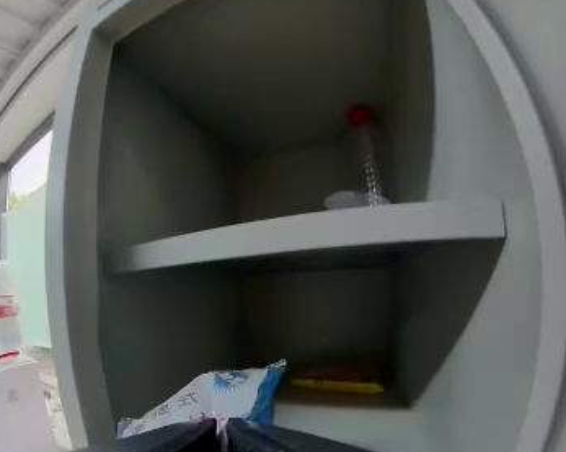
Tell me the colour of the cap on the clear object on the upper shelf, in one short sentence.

The cap is red.

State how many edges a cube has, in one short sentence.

A cube has twelve edges.

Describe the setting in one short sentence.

The camera is facing an open grey shelving unit with two visible compartments.

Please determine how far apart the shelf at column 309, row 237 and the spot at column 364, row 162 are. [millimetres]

293 mm.

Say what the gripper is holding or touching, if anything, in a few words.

a white and blue packet

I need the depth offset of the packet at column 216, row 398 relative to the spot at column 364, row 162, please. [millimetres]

-289 mm.

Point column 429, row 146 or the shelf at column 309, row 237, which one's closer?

The shelf at column 309, row 237.

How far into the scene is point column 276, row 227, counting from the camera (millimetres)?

151 mm.

